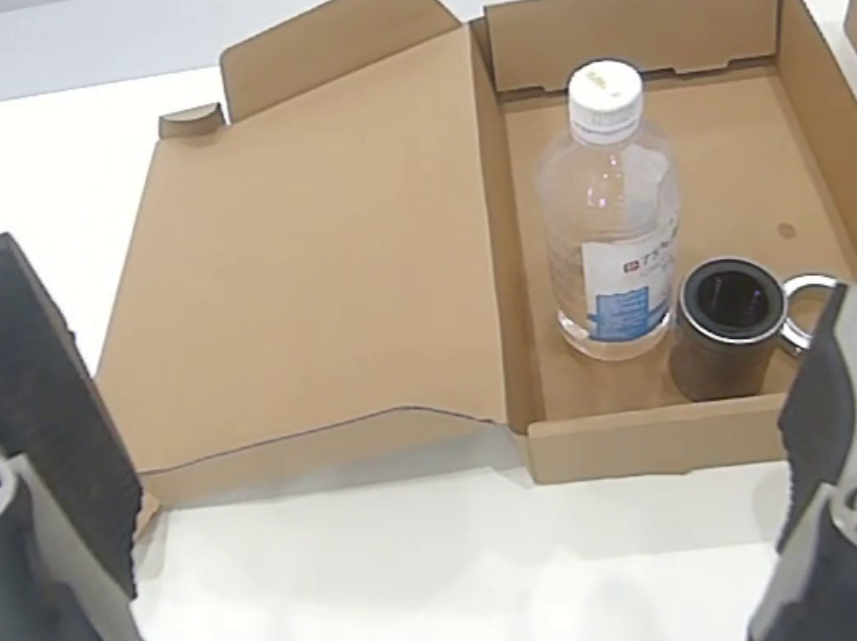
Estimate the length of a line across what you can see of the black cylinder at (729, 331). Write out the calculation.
True size ≈ 4.4 cm
Edges: (675, 323), (773, 339)
Size in pixels = √((773 - 675)² + (339 - 323)²) = 99 px
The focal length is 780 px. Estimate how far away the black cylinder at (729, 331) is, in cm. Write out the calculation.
Distance from the camera = focal length × true size / size in pixels = 780 × 4.4 / 99 = 34.7 cm
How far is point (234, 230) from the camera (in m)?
0.531
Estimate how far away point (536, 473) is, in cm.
39.5
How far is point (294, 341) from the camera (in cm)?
44.8
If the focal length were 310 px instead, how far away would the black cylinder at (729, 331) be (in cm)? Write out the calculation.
Distance from the camera = focal length × true size / size in pixels = 310 × 4.4 / 99 = 13.8 cm
